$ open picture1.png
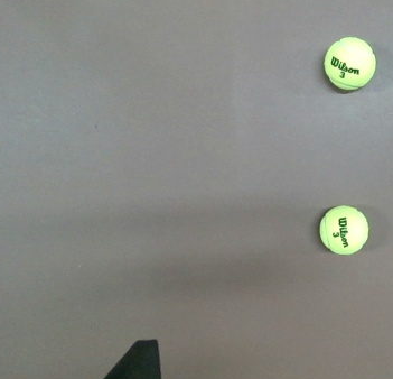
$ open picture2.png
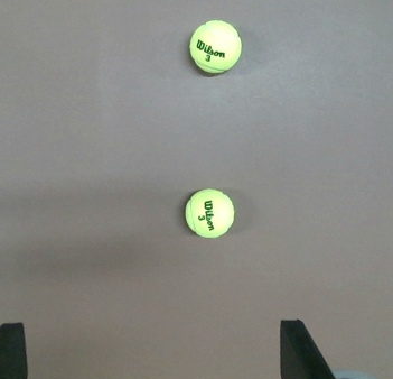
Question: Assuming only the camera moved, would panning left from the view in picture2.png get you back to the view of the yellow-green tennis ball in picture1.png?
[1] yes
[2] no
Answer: [1]

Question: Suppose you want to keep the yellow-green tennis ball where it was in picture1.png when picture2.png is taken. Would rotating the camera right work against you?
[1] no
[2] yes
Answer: [2]

